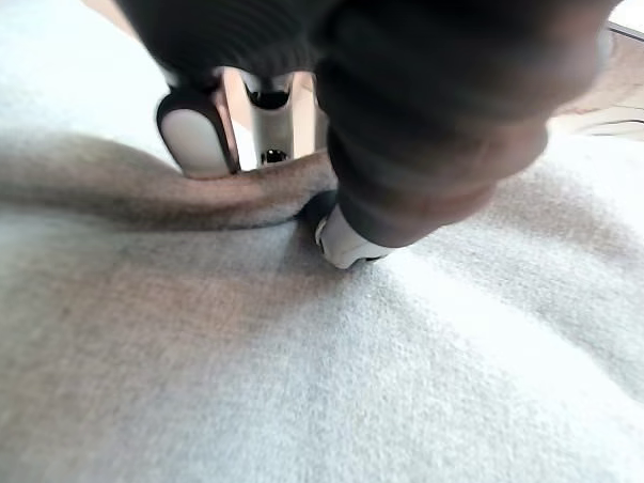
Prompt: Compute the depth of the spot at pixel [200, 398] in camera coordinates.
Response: Estimated at 0.099 meters.

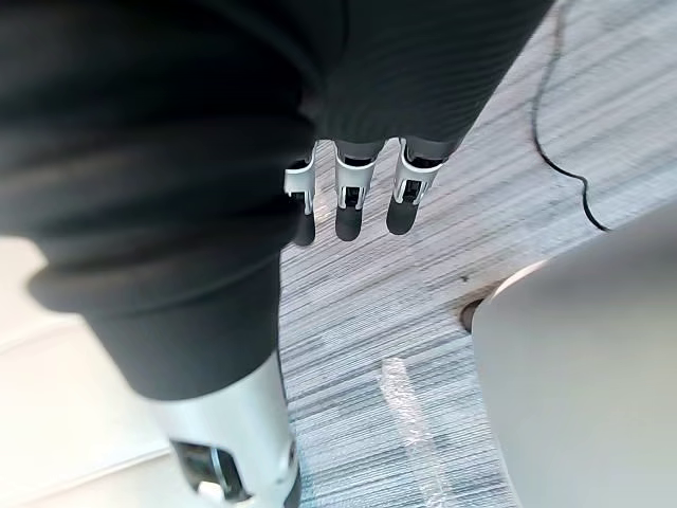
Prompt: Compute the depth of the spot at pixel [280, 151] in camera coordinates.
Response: Estimated at 0.058 meters.

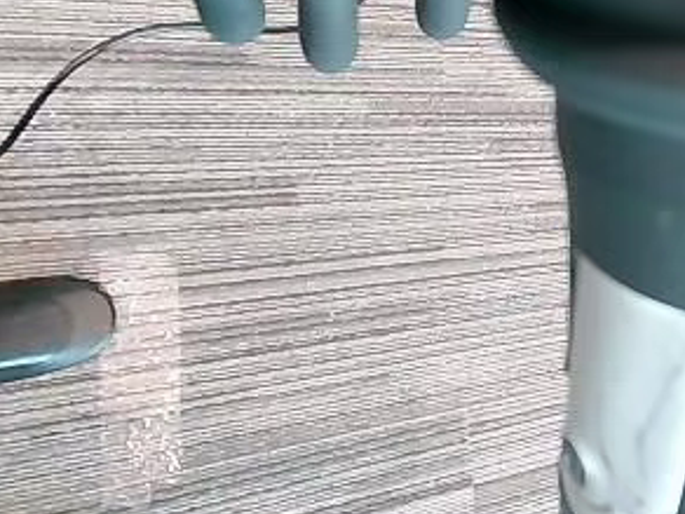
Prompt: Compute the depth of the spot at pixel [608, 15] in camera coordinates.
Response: Estimated at 0.051 meters.

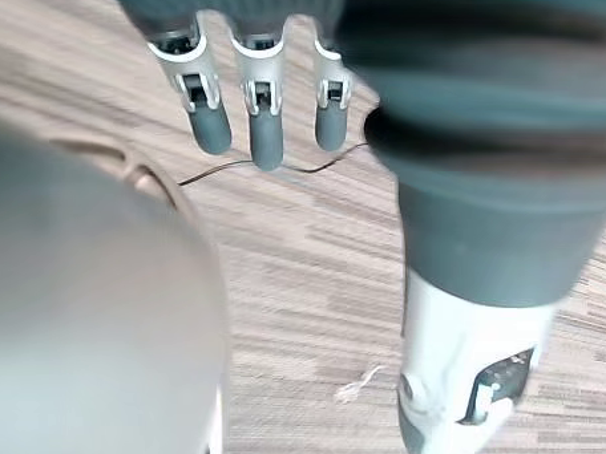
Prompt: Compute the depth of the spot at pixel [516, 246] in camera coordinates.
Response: Estimated at 0.063 meters.

